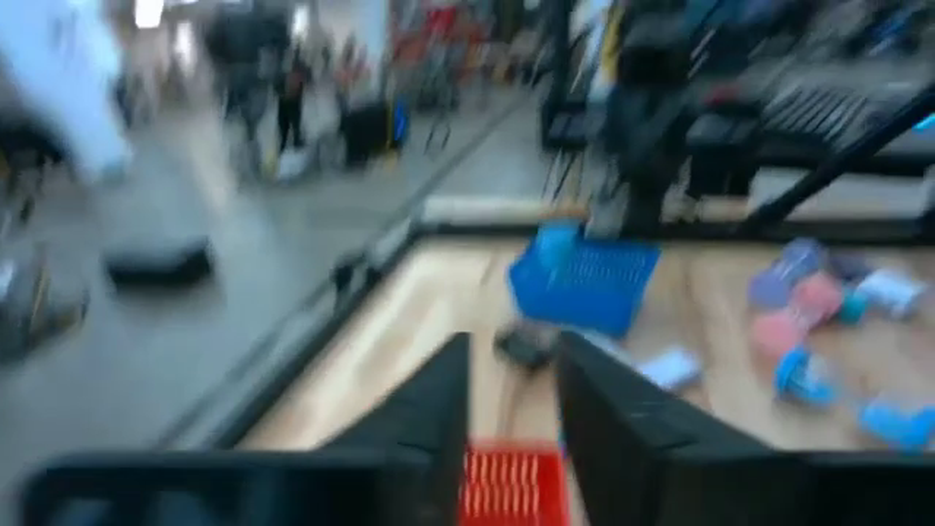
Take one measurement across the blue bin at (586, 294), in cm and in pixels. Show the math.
Real size: about 15.2 cm
Edge pixels: (513, 265), (643, 293)
Apparent size = sqrt((643 - 513)^2 + (293 - 265)^2) = 133 px
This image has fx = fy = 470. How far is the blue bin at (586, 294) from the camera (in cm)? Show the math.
Distance = focal length * real size / apparent size = 470 * 15.2 / 133 = 53.7 cm
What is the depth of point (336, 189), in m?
4.076
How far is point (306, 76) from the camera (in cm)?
420.7
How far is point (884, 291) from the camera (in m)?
0.492
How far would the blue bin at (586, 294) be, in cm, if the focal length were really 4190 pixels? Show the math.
Distance = focal length * real size / apparent size = 4190 * 15.2 / 133 = 478.9 cm
